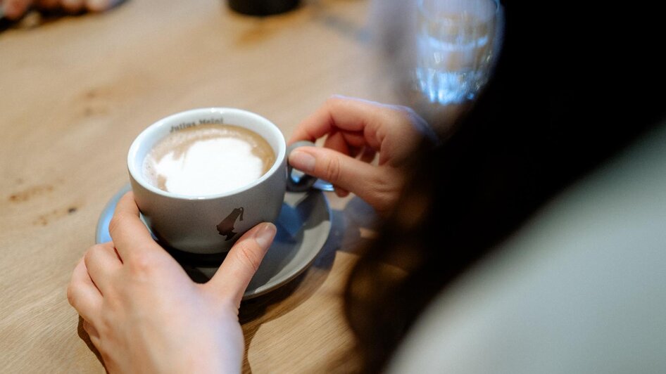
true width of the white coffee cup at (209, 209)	114 mm
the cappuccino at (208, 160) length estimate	88 mm
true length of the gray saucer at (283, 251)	154 mm
